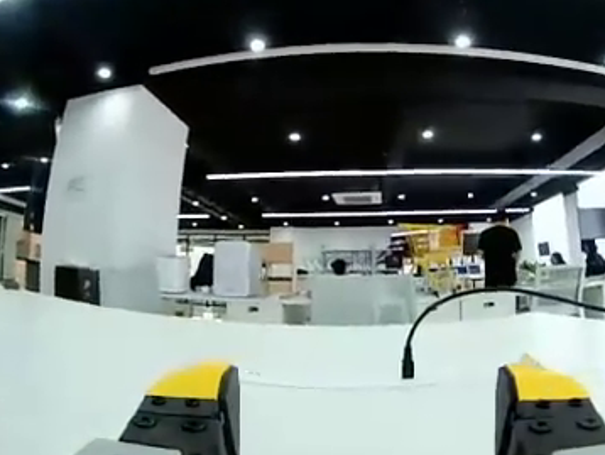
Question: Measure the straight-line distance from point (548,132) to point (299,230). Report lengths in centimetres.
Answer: 407.9cm

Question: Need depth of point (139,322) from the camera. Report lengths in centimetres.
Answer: 89.5cm

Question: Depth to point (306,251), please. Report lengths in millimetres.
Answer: 5715mm

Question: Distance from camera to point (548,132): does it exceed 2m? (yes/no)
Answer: yes

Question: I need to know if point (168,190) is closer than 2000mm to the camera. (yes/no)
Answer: no

